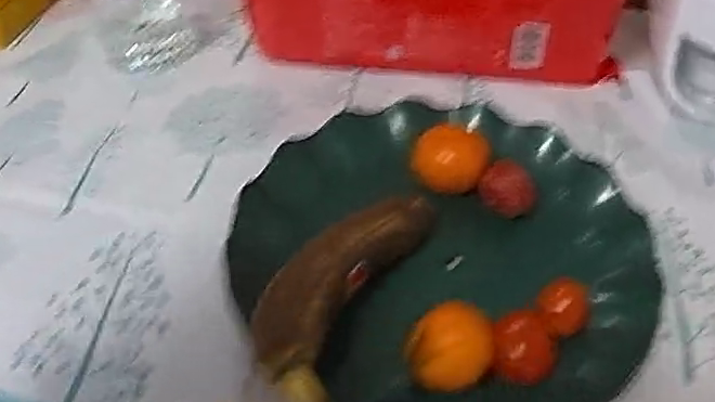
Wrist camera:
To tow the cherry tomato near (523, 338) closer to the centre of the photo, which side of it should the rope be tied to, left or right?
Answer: left
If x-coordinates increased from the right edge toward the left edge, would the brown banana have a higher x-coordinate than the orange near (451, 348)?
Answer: yes
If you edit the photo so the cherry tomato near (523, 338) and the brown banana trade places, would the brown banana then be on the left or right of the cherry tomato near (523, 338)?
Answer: right
